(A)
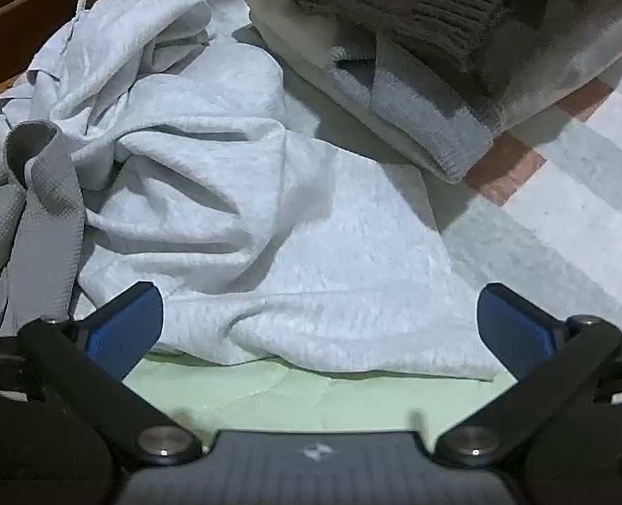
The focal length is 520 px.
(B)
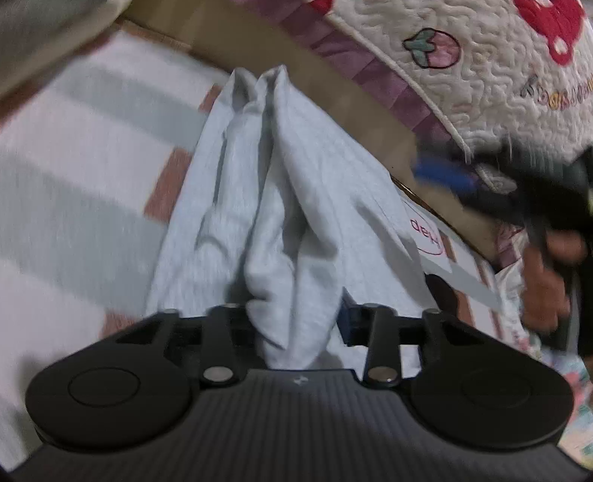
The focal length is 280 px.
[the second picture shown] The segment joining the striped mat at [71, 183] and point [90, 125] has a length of 5.5 cm.
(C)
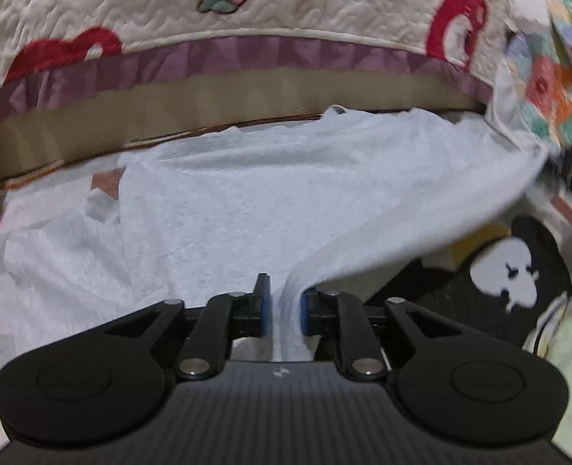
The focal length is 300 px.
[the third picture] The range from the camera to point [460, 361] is 5.8 cm.
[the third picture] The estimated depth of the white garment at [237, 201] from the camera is 27.2 cm.
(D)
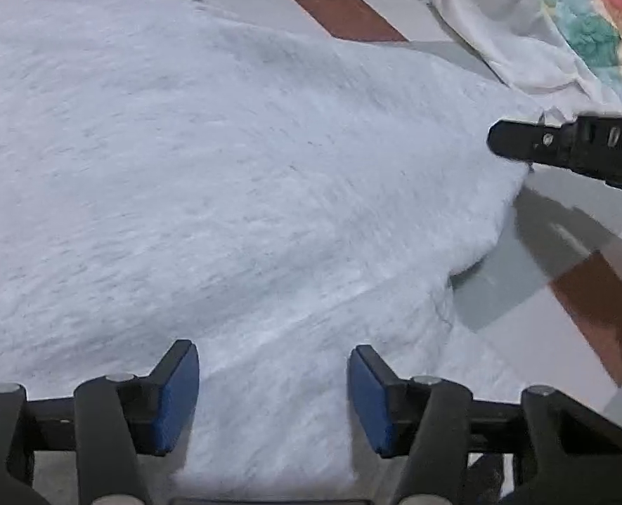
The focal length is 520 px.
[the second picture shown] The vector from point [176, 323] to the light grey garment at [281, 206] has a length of 10.5 cm.
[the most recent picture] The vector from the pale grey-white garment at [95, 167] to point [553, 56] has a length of 41.0 cm.
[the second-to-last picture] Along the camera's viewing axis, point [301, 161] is 32.6 cm out.
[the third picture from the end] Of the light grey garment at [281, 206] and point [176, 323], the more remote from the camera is the light grey garment at [281, 206].
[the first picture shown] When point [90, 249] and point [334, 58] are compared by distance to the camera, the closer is point [90, 249].
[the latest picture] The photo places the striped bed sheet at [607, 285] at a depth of 27.3 cm.
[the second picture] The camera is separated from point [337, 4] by 23.5 cm.
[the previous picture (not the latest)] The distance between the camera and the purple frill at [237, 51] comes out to 31.2 cm.
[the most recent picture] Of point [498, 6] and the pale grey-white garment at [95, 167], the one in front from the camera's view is the pale grey-white garment at [95, 167].
